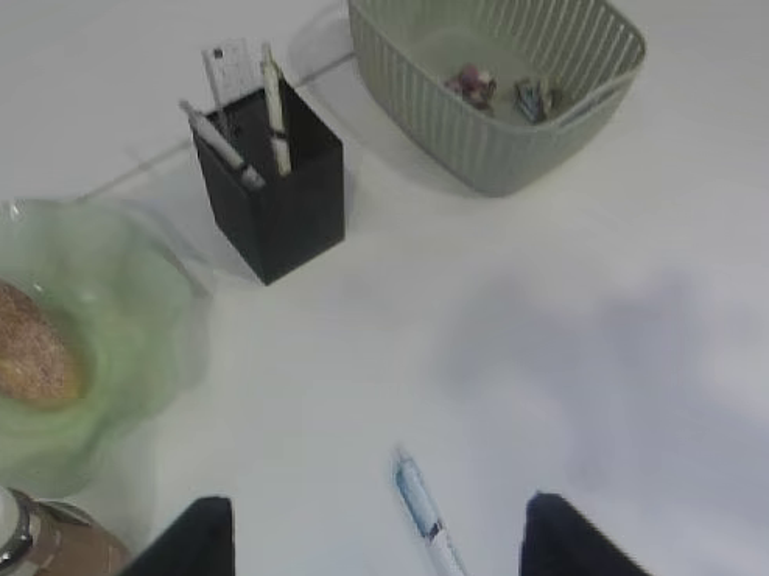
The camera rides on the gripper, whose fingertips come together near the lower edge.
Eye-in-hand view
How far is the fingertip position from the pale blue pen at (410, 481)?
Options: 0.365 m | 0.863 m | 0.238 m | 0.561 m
0.365 m
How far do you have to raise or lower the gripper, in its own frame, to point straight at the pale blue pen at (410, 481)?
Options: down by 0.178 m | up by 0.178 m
down by 0.178 m
